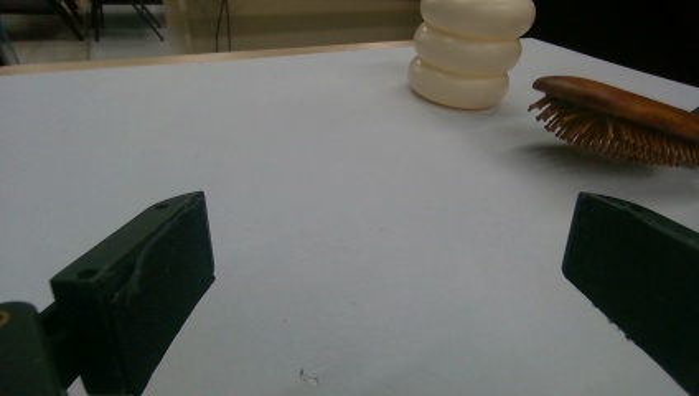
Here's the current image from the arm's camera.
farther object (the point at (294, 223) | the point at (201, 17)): point at (201, 17)
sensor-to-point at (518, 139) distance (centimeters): 32
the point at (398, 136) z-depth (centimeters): 30
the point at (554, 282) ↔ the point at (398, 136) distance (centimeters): 16
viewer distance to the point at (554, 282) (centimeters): 18
